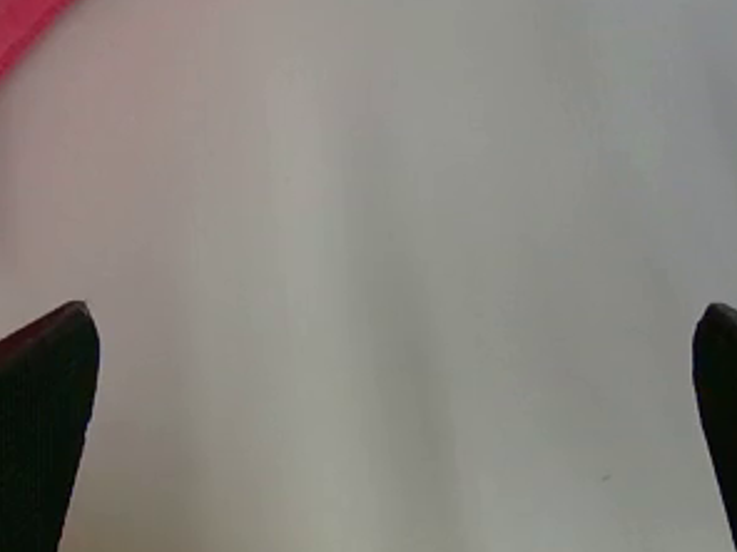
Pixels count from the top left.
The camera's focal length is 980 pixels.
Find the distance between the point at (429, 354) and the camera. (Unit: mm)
~349 mm
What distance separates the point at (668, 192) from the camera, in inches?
~15 in
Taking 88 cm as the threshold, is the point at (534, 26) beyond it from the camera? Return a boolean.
false
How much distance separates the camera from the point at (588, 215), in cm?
~37 cm
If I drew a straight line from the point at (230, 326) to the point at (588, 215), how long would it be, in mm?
~140 mm
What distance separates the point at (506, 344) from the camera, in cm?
~35 cm
